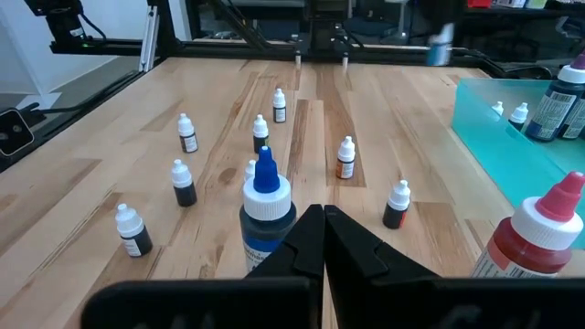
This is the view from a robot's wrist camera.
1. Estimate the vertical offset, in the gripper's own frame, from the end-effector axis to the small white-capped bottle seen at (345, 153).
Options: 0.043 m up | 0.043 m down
0.043 m down
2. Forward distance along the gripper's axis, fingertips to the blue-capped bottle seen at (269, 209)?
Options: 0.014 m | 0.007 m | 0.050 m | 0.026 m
0.050 m
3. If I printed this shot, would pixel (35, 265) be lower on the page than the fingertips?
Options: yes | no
yes
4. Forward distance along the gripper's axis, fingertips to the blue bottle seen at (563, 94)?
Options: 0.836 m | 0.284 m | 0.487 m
0.284 m
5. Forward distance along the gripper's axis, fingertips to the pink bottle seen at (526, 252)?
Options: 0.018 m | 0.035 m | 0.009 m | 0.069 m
0.035 m
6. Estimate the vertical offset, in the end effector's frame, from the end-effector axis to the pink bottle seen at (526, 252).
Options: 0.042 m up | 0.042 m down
0.042 m down
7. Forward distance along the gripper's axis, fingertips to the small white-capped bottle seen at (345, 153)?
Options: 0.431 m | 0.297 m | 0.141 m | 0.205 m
0.205 m
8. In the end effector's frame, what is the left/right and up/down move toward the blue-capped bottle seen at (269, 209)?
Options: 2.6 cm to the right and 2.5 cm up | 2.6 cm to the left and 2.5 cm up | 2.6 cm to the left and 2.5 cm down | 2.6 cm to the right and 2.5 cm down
2.6 cm to the left and 2.5 cm down
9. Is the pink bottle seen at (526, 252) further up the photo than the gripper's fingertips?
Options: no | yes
no
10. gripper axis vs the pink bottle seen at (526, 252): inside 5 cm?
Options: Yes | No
No
